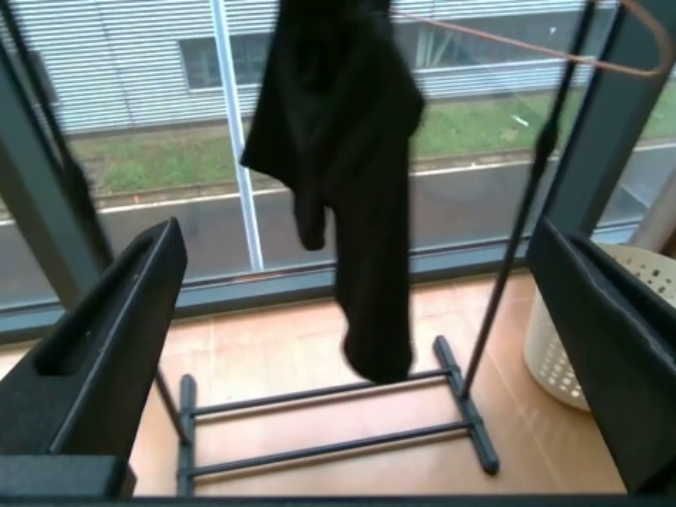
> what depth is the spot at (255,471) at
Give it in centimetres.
Its depth is about 107.2cm.
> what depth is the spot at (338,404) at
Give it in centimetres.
Its depth is about 115.9cm.
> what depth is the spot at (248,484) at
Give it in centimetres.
Its depth is about 105.7cm.
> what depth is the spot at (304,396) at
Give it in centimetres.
Its depth is about 115.9cm.
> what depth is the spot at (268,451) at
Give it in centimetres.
Its depth is about 109.7cm.
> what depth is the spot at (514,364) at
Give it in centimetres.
Its depth is about 121.0cm.
